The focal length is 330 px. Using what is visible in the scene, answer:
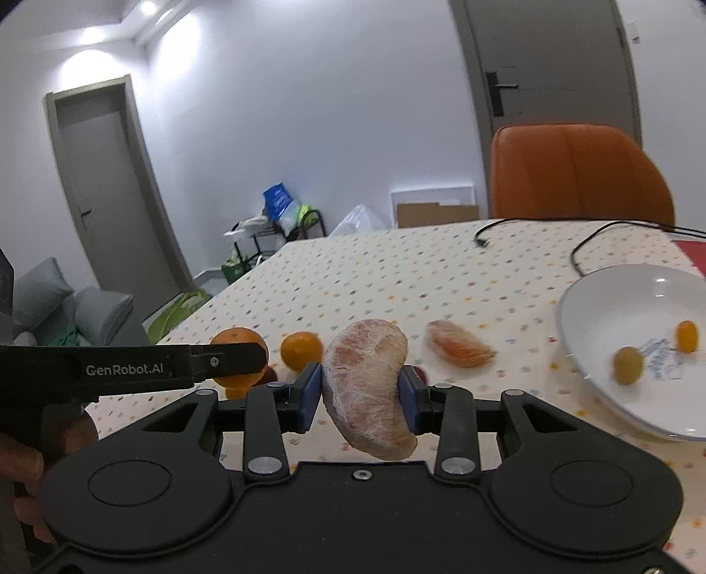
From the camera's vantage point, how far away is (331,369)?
12.5 centimetres

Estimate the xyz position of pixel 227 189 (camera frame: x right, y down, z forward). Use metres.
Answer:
(-0.954, -0.727, 2.119)

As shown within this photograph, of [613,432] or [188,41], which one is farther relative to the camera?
[188,41]

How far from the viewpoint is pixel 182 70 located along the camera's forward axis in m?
1.732

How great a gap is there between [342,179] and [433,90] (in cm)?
70.6

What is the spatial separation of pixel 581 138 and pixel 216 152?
7.203 feet

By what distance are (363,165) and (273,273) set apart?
4.486 feet

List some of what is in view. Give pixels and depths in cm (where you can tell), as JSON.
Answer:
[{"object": "small orange fruit", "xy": [687, 336]}, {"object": "small green fruit", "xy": [628, 364], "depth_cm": 16.2}, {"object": "peeled pomelo segment", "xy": [369, 387], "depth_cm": 11.7}, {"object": "white bowl", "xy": [647, 309]}]

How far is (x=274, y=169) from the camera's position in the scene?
1.903m

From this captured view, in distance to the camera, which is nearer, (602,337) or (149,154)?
(602,337)

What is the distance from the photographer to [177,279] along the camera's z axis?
2481mm

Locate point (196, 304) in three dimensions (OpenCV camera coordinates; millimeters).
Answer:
(-1236, 89, 2235)

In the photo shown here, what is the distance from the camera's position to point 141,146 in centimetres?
194.4

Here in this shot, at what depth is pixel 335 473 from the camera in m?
0.055

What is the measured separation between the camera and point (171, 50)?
5.453 feet

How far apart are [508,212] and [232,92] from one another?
199.0 centimetres

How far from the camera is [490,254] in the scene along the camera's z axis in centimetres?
39.6

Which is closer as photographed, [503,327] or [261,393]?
[261,393]
